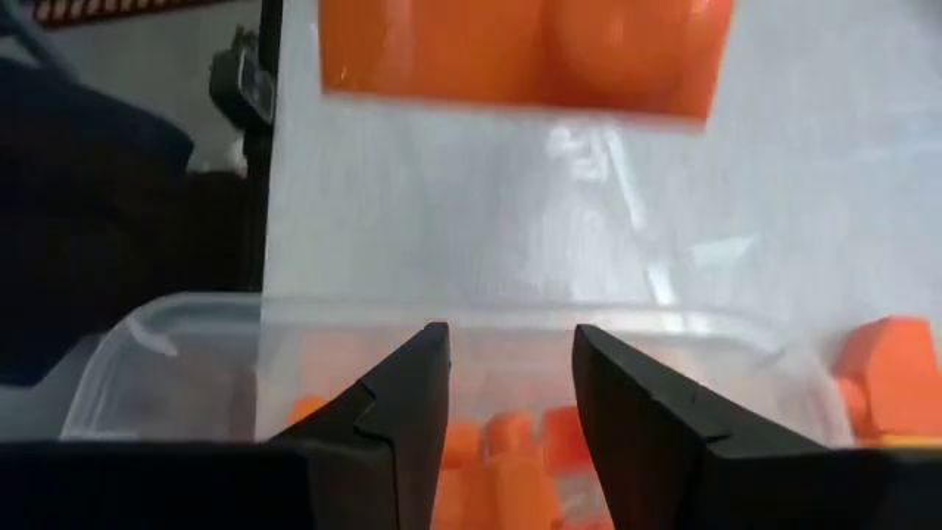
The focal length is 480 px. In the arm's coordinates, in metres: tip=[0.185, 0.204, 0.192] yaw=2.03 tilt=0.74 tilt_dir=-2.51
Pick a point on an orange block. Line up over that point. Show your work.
Orange block: at (888, 368)
Where the gripper would land: (535, 411)
Gap right in the image ≈ 0.190 m
Gap up in the image ≈ 0.017 m
Image right, in the arm's axes = (cos(yaw), sin(yaw)) = (cos(2.03), sin(2.03)) = (-0.443, 0.896)
Image up, in the arm's axes = (-sin(yaw), cos(yaw)) = (-0.896, -0.443)
Move = gap right × image right + gap up × image up = 0.190 × (-0.443, 0.896) + 0.017 × (-0.896, -0.443) = (-0.099, 0.163) m
New position = tip + move = (0.185, 0.204) + (-0.099, 0.163) = (0.086, 0.367) m
Length of the move = √((-0.099)² + 0.163²) = 0.191 m
Lined up before the move (within 0.02 m)? 0.191 ≥ 0.02, so no
